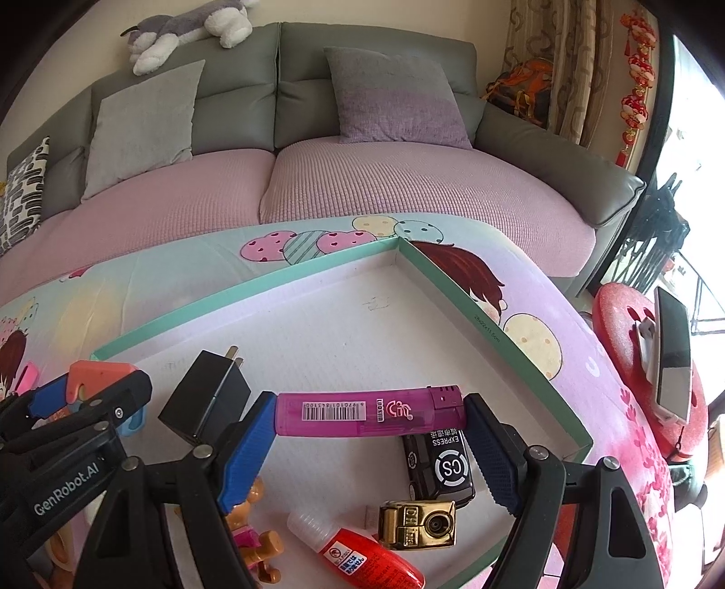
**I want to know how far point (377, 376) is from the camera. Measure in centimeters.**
18.3

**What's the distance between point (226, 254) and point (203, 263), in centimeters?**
2.8

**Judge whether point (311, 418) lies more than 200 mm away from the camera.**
No

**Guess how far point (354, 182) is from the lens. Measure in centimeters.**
41.7

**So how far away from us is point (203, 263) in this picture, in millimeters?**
253

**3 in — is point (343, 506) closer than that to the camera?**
No

